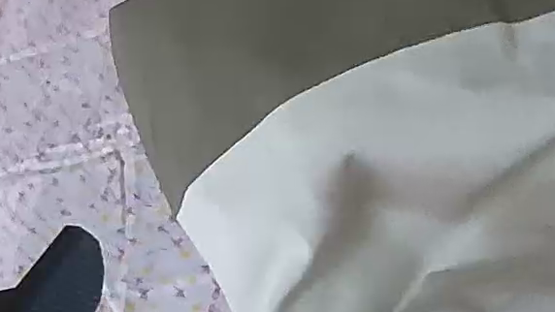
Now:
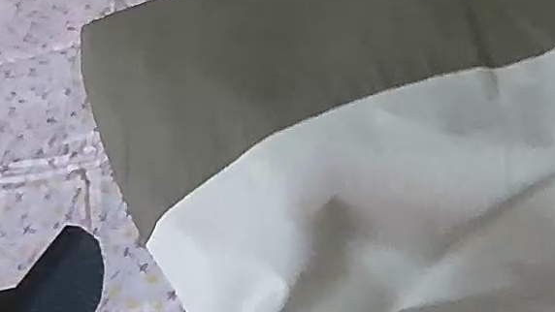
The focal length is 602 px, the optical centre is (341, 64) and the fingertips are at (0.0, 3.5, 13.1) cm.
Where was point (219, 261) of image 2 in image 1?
[245, 228]
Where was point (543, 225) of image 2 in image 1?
out of view
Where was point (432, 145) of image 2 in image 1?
[452, 103]
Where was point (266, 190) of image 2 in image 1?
[289, 154]
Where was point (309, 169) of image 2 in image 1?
[331, 132]
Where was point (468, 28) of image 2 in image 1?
out of view
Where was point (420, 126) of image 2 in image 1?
[439, 84]
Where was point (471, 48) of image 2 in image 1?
[487, 7]
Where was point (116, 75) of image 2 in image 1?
[143, 52]
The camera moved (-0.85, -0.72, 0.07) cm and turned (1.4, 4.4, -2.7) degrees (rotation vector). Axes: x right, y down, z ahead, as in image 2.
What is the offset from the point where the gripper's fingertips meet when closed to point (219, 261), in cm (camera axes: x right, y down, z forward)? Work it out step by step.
Same point in image 1: (245, 228)
Lens distortion: large, but it has little effect on this depth
Corrected for the turn = (245, 228) rotated by (-1.4, -4.4, 2.7) degrees = (188, 241)
Disparity in x = 188 − 219 = -31 px
Pixels from centre = 188 − 341 = -153 px
Depth = (focal length × move right − pixels from centre × move ahead) ÷ disparity = (602 × (-0.85) − (-153) × 0.07) ÷ (-31) = (-511.7 − (-10.71)) ÷ (-31) = -500.99 ÷ (-31) = 16.2 cm
Right of the camera ≈ -3.5 cm
Down from the camera ≈ 5.6 cm
Offset = (right, down, depth) − fingertips = (-3.5, 5.6, 16.2) − (0.0, 3.5, 13.1) = (-3.5, 2.1, 3.1) cm
Is that point where the fingertips would close? no
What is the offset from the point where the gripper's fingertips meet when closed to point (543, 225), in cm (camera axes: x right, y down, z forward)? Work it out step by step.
Same point in image 1: out of view, so can't triangulate
Depth by eye ≈ 16.3 cm
Right of the camera ≈ 5.9 cm
Down from the camera ≈ 4.7 cm
Offset = (right, down, depth) − fingertips = (5.9, 4.7, 16.3) − (0.0, 3.5, 13.1) = (5.9, 1.2, 3.2) cm
Is that point where the fingertips would close? no
